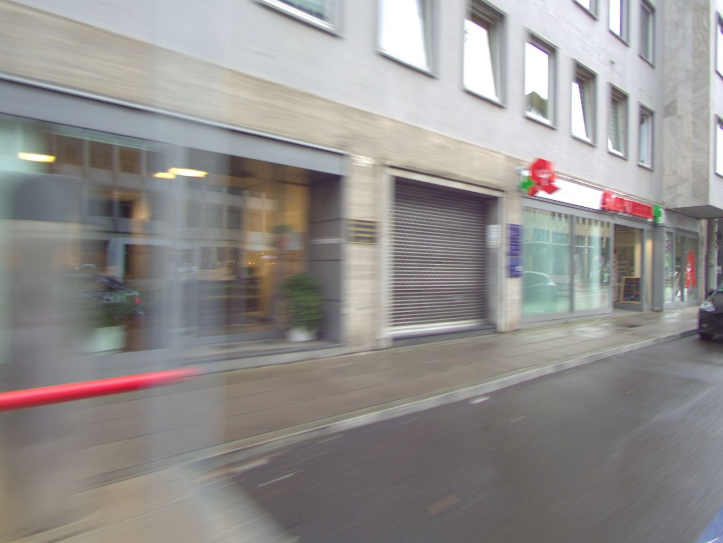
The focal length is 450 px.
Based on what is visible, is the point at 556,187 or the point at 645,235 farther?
the point at 645,235

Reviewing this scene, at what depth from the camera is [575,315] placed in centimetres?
1106

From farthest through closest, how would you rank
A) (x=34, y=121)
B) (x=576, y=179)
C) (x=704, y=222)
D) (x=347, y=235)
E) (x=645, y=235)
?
(x=704, y=222)
(x=645, y=235)
(x=576, y=179)
(x=347, y=235)
(x=34, y=121)

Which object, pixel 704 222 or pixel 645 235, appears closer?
pixel 645 235

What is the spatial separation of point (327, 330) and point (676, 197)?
13799 mm

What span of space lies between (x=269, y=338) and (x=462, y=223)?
516 centimetres

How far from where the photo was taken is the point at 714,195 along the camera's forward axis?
14.1m

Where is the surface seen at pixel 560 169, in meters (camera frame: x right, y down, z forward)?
(4.73, -2.34, 10.53)

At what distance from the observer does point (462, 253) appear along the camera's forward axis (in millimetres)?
10058

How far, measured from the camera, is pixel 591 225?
39.7 feet

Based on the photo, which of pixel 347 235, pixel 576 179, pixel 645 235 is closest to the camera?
pixel 347 235

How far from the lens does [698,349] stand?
7958 mm

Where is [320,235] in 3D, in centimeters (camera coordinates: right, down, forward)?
(-65, -55, 736)

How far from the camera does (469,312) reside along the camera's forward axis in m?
9.32

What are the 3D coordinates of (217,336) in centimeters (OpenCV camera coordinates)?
(-209, 91, 674)

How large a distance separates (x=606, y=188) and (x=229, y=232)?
9.87m

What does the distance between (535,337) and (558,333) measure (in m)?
0.84

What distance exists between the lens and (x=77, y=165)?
8826 millimetres

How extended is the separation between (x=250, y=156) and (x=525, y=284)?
805 centimetres

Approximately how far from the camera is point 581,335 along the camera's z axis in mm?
8697

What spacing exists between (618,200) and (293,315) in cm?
1016

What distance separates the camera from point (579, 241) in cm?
1238

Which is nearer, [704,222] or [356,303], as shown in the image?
[356,303]
